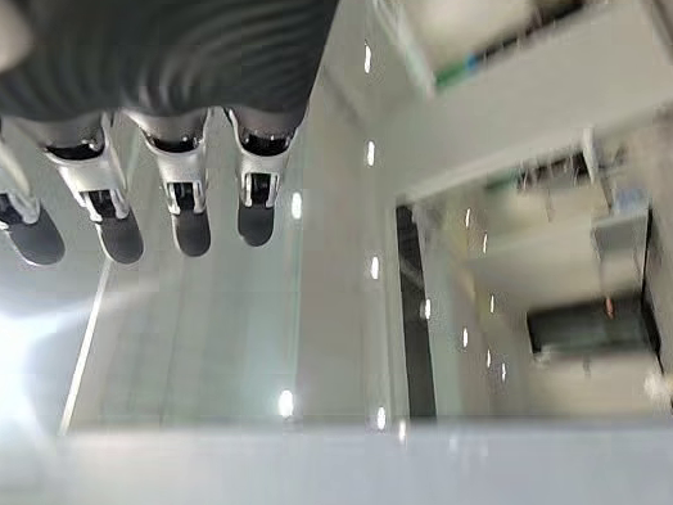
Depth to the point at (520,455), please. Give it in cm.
18.7 centimeters.
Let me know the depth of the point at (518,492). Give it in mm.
180 millimeters.
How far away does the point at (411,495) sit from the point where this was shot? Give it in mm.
212 millimeters.
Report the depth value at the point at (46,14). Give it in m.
0.049 meters.
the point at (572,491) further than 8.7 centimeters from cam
Yes.
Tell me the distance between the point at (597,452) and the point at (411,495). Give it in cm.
9.2 centimeters.
